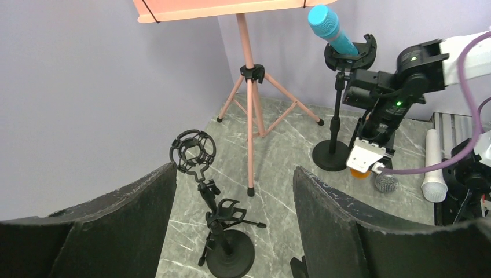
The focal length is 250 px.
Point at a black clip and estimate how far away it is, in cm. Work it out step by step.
Position in the image: (253, 73)
Edge pixels: (241, 73), (264, 73)
Size in the image = 264 − 241 = 23 px
True size ≈ 5.9 cm
Distance from the camera = focal length × true size / size in the image = 250 × 5.9 / 23 = 64.1 cm
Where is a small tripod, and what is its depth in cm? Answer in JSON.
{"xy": [229, 253], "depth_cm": 56.9}
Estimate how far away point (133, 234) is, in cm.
9.1
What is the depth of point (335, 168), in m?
0.69
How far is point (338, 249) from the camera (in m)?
0.08
